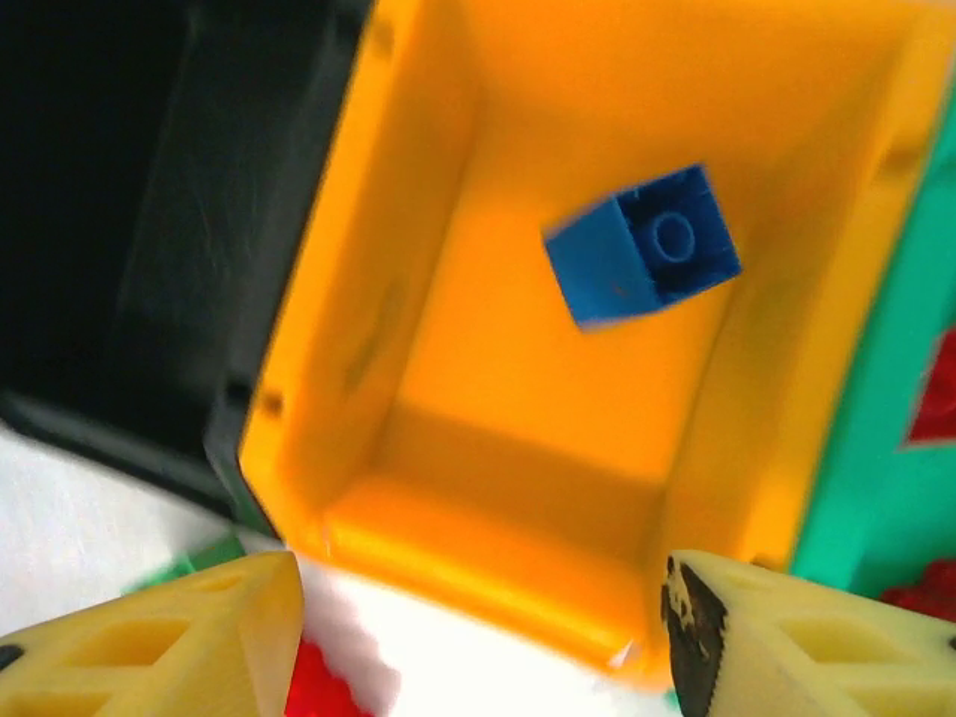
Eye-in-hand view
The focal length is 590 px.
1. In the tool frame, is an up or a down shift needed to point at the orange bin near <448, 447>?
You'd move down.
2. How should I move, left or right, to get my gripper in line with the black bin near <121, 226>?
Left, as far as I can tell.
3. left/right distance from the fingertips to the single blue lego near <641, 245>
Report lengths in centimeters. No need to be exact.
About 4 centimeters to the right, I think.
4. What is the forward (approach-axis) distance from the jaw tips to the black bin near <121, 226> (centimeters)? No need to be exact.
16 centimeters ahead.
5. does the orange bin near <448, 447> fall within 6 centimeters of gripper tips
Nope.
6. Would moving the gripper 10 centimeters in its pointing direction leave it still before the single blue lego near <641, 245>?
Nope.
